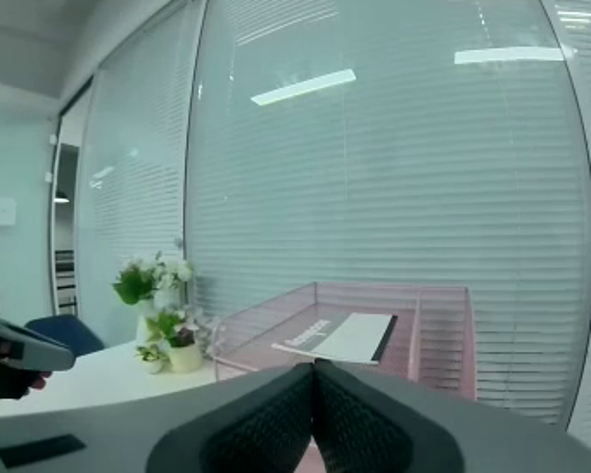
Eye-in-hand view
The camera depth at the surface at x=111, y=278 is 45 inches.
From the camera's viewpoint, the farther of the surface at x=180, y=73 and the surface at x=439, y=237 is the surface at x=180, y=73.
Between the surface at x=201, y=296 and the surface at x=533, y=94, the one that comes first in depth is the surface at x=533, y=94.
The estimated depth of the surface at x=382, y=9 from the camera is 21 inches.
The surface at x=223, y=173 has a depth from the camera of 31 inches.
Straight-line distance, the surface at x=180, y=73 to the surface at x=201, y=296: 35 inches.
